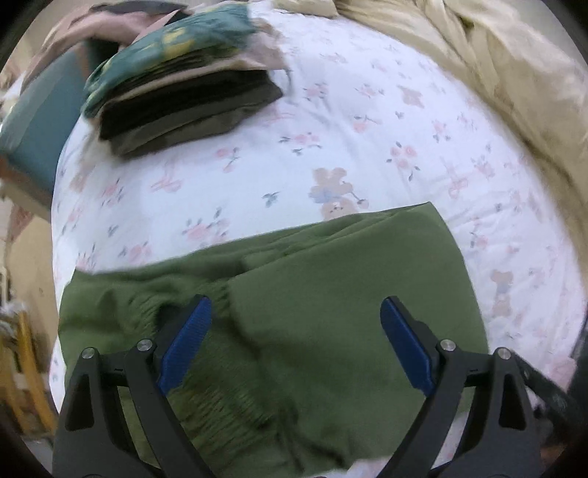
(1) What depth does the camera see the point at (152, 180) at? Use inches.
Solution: 10.1 inches.
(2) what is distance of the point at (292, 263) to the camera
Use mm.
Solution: 171 millimetres.
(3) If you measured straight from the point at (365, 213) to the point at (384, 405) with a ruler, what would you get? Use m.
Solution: 0.188 metres.
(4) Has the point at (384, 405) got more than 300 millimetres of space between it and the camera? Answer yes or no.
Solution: No.
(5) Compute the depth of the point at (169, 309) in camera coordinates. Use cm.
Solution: 14.1 centimetres.
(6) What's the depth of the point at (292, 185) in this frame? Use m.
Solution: 0.256 metres.
